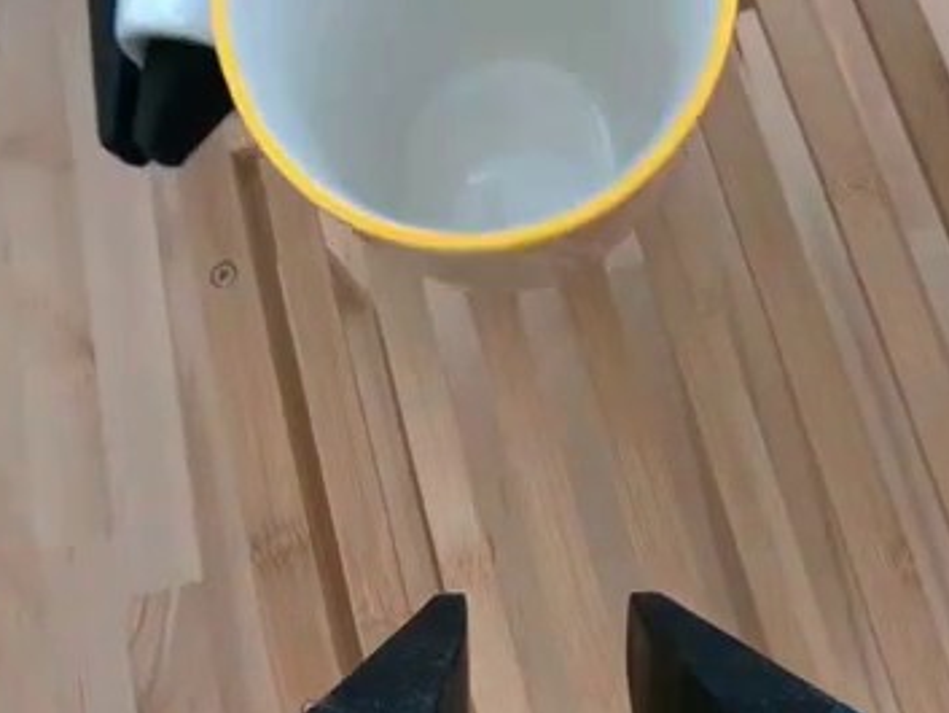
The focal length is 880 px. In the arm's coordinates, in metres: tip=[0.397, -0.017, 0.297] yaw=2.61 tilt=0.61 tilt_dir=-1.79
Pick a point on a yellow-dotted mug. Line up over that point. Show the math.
Yellow-dotted mug: at (471, 111)
Where the gripper would land: (616, 645)
Offset right in the image ≈ -0.020 m
Offset up in the image ≈ 0.102 m
Image right, in the arm's axes = (cos(yaw), sin(yaw)) = (cos(2.61), sin(2.61)) = (-0.862, 0.507)
Image up, in the arm's axes = (-sin(yaw), cos(yaw)) = (-0.507, -0.862)
Move = offset right × image right + offset up × image up = -0.020 × (-0.862, 0.507) + 0.102 × (-0.507, -0.862) = (-0.034, -0.098) m
New position = tip + move = (0.397, -0.017) + (-0.034, -0.098) = (0.363, -0.115) m
Length of the move = √((-0.034)² + (-0.098)²) = 0.104 m
Already lined up (within 0.02 m)? 0.104 ≥ 0.02, so no
